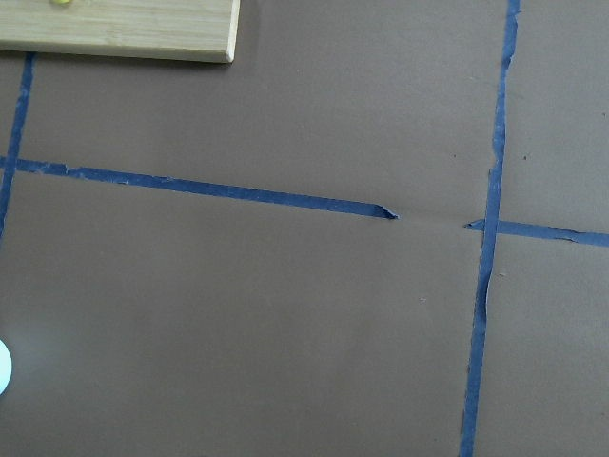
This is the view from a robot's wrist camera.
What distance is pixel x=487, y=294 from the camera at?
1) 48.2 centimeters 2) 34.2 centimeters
2) 34.2 centimeters
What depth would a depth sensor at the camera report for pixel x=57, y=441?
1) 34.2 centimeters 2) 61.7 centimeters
1) 34.2 centimeters
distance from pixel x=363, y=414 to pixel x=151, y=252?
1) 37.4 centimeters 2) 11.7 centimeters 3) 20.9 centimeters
3) 20.9 centimeters
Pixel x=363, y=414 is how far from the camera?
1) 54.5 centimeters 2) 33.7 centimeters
2) 33.7 centimeters
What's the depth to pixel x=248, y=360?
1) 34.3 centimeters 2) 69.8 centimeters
1) 34.3 centimeters
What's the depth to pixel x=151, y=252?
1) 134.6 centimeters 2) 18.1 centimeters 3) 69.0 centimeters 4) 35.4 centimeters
4) 35.4 centimeters
